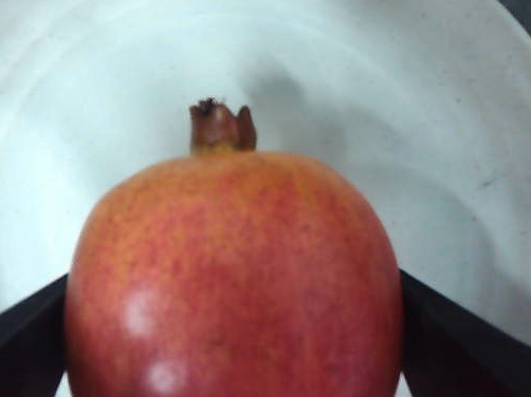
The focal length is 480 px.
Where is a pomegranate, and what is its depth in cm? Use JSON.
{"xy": [235, 284], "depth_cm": 8.1}
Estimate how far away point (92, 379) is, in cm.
8.5
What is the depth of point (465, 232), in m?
0.140
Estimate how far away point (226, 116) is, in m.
0.107
